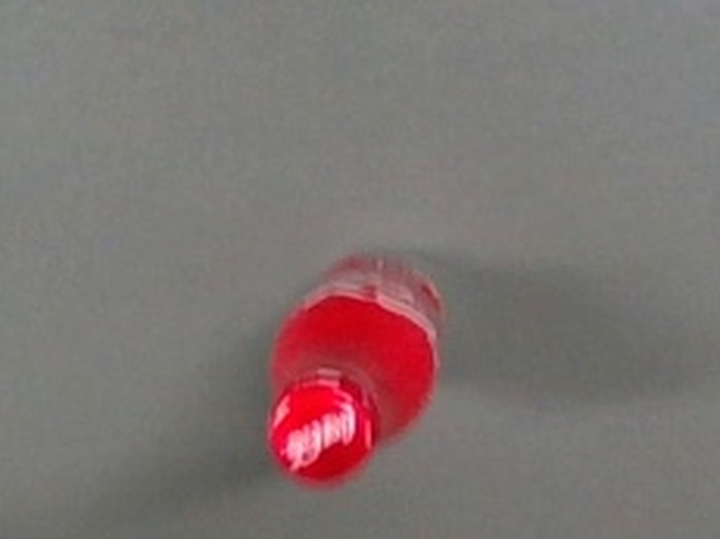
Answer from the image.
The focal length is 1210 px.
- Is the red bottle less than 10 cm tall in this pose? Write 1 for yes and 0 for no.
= 0
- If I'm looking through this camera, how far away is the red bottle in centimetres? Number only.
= 32.1
